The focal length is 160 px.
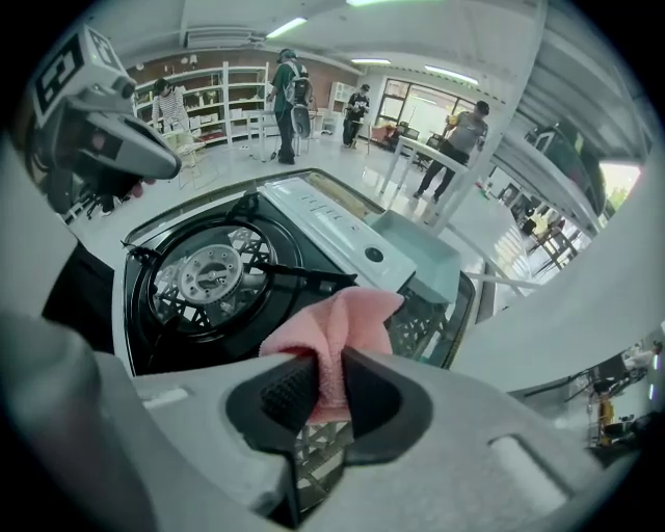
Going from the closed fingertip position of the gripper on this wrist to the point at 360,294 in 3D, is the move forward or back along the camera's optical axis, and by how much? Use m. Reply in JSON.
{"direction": "forward", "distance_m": 0.020}

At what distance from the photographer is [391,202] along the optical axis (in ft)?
6.14

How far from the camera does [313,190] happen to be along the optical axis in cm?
23.9

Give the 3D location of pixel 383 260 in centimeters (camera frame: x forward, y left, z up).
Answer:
(17.3, -5.6, 0.8)

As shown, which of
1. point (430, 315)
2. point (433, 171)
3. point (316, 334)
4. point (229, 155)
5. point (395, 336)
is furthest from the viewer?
point (229, 155)

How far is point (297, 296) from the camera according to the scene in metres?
0.13

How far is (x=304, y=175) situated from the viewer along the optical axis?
1.557ft

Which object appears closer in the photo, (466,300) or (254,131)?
(466,300)

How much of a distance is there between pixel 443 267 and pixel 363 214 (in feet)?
0.67

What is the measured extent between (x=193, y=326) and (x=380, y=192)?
7.534 feet

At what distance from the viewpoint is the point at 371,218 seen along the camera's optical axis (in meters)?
0.30

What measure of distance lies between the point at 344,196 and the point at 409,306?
245 millimetres

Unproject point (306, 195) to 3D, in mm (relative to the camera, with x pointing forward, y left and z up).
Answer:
(224, 43, 109)

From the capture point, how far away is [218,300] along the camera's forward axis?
4.50 inches

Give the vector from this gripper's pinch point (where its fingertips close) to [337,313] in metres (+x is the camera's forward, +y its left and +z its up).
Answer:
(0.012, -0.009, 0.018)

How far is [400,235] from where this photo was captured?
0.34m

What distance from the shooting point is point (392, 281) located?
158 millimetres

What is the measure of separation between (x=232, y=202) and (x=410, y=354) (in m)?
0.34

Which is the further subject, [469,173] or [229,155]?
[229,155]

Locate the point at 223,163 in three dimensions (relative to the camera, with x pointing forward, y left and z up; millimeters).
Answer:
(1937, 1777, 1674)

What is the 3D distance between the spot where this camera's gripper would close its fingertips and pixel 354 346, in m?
0.02

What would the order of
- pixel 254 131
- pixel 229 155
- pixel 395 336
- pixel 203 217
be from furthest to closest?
pixel 254 131, pixel 229 155, pixel 395 336, pixel 203 217

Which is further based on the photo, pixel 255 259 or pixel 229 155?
pixel 229 155

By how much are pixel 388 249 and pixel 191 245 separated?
229mm

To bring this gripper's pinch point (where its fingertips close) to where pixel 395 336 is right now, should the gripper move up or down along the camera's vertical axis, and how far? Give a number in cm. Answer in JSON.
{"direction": "down", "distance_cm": 4.8}

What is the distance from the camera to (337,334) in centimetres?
10.9

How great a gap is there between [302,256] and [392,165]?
6.940 feet
